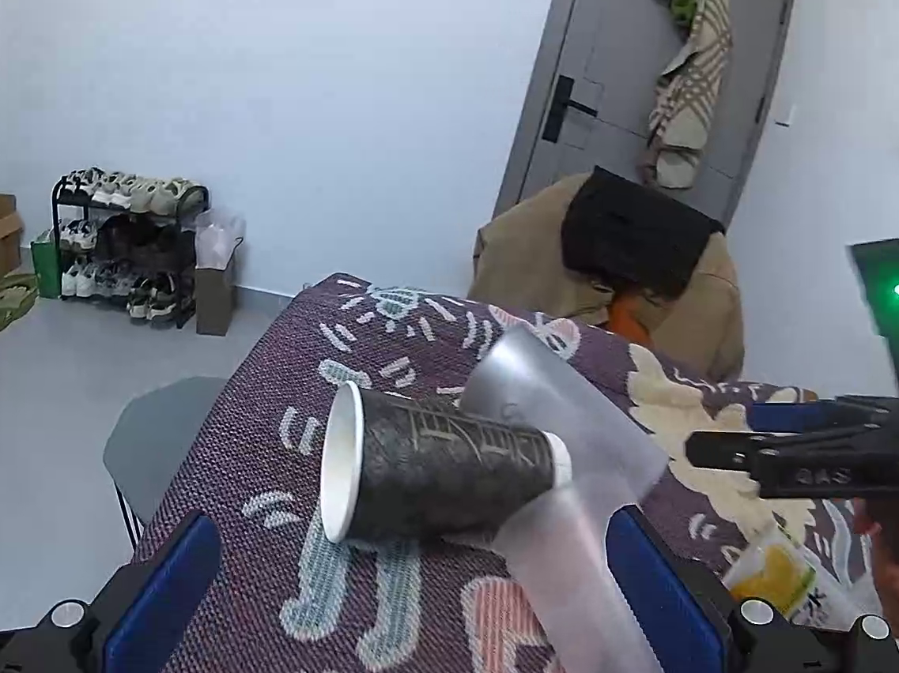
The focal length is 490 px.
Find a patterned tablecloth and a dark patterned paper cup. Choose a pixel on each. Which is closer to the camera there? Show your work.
Patterned tablecloth: pixel (270, 629), depth: about 20.6 cm
Dark patterned paper cup: pixel (440, 475), depth: about 23.8 cm
Comparison: 20.6 < 23.8
Answer: patterned tablecloth
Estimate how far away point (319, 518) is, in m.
0.274
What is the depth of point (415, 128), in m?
1.467
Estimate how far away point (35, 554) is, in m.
0.849
